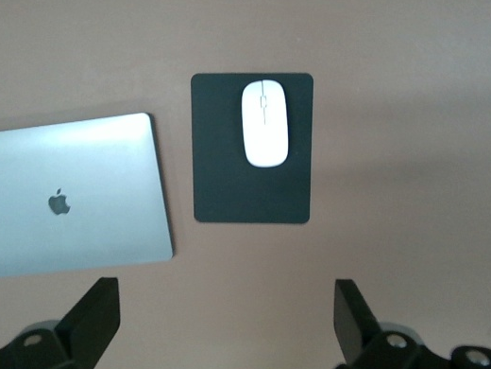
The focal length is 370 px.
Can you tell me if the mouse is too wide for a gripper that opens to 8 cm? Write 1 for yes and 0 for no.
0
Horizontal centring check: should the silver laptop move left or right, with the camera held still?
right
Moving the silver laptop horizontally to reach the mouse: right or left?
right
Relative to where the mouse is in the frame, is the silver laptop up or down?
down
